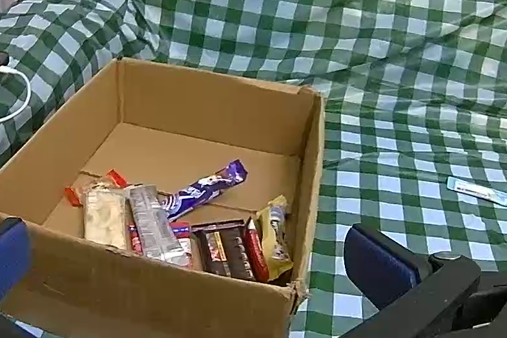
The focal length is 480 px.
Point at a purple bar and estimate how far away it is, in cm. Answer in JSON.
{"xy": [208, 188], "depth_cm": 53.2}
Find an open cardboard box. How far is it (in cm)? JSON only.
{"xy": [166, 304], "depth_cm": 35.3}
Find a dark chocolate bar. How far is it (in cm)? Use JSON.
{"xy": [225, 253], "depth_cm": 46.4}
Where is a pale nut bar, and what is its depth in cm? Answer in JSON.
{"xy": [103, 215], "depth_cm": 48.8}
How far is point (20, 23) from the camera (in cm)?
67.5
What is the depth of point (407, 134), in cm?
74.7
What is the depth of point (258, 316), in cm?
33.4
